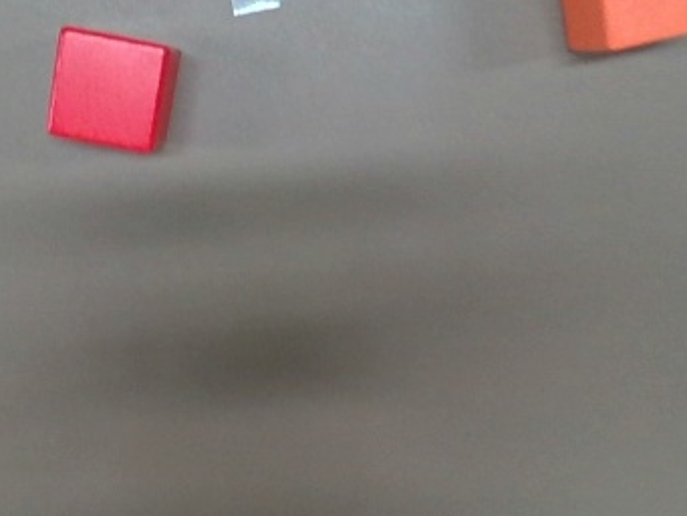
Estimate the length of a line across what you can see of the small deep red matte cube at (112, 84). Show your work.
Actual size ≈ 4.7 cm
Edge pixels: (102, 143), (121, 38)
Size in the image = √((121 - 102)² + (143 - 38)²) = 107 px
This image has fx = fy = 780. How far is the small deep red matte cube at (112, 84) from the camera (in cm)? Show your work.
Depth = focal length × actual size / size in the image = 780 × 4.7 / 107 = 34.3 cm
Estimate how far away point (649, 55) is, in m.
0.388
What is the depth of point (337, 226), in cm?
40.9
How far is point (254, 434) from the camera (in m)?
0.435
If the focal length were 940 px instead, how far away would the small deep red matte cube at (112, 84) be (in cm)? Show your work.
Depth = focal length × actual size / size in the image = 940 × 4.7 / 107 = 41.3 cm
